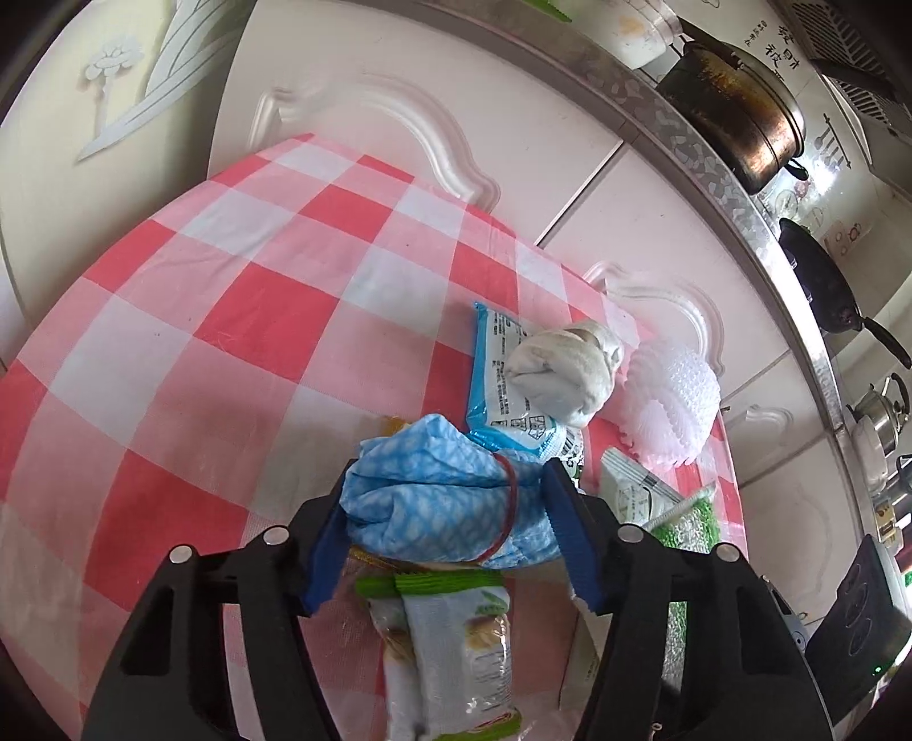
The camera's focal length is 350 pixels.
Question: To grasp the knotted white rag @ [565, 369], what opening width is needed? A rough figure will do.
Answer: roughly 4 cm

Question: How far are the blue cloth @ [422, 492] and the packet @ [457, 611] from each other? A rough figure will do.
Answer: roughly 5 cm

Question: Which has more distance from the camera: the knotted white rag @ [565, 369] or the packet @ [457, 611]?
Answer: the knotted white rag

